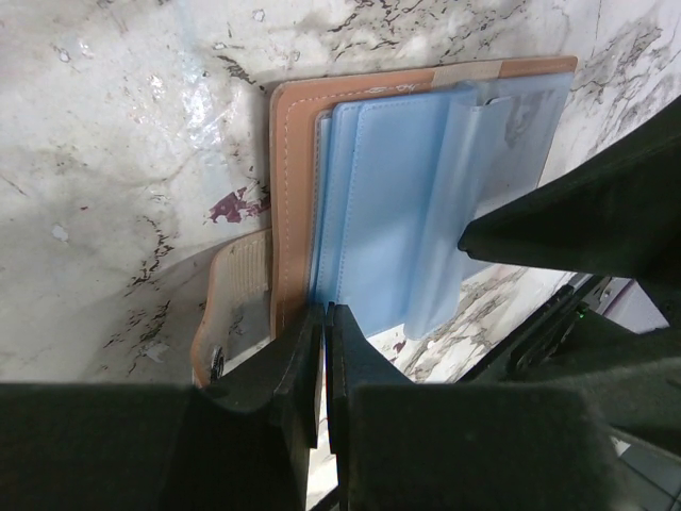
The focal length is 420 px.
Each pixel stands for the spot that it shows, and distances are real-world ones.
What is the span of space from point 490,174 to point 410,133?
5.5 centimetres

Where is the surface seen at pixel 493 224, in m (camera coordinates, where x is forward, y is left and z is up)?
(0.145, -0.052, 0.013)

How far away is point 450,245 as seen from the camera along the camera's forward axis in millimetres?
162

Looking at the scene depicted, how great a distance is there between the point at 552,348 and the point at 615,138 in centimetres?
22.0

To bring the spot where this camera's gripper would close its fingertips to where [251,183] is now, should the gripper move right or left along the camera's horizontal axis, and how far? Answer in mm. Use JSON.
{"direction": "left", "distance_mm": 18}

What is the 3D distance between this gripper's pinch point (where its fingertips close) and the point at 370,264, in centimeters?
2.4

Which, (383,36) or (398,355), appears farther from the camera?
(398,355)

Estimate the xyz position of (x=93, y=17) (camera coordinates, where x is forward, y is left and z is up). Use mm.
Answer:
(75, 45, 44)

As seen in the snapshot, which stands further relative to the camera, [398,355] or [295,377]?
[398,355]

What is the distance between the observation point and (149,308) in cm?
11.1

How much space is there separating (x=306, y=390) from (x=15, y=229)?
0.217 ft

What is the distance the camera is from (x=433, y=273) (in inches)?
6.54

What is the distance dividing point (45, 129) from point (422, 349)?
207 mm

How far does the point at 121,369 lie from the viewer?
114 mm

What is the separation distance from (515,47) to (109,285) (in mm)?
165

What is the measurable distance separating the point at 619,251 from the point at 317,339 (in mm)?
120

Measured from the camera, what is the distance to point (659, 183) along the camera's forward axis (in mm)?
133

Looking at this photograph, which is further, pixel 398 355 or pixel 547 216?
pixel 398 355

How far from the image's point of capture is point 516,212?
14.2 centimetres

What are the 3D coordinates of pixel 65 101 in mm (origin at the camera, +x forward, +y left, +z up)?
(78, 53, 30)

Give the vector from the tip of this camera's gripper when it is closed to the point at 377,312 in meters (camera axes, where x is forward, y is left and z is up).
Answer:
(0.017, -0.020, -0.002)

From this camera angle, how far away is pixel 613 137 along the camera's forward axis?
285mm

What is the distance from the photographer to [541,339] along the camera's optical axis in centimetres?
38.9

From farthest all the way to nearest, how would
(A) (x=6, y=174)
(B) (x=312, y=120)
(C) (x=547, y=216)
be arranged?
(C) (x=547, y=216), (B) (x=312, y=120), (A) (x=6, y=174)

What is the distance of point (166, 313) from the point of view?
11.5 cm

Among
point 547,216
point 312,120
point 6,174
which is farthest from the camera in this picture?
point 547,216

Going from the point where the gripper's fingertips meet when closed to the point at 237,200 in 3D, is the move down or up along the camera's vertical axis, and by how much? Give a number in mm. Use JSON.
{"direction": "up", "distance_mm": 35}
